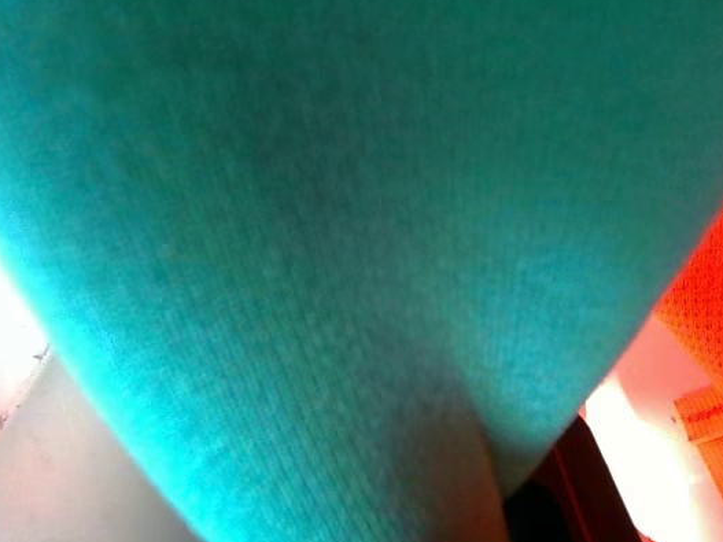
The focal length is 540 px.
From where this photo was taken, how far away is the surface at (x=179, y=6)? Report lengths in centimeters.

Around 5.1 centimeters.

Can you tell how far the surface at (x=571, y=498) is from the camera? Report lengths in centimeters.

6.0 centimeters.

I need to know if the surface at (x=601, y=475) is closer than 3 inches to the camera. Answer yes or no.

yes

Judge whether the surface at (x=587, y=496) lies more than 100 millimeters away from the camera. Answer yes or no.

no

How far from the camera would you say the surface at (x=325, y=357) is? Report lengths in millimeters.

54 millimeters or so.

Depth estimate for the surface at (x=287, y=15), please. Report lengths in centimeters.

It's roughly 5.3 centimeters from the lens.

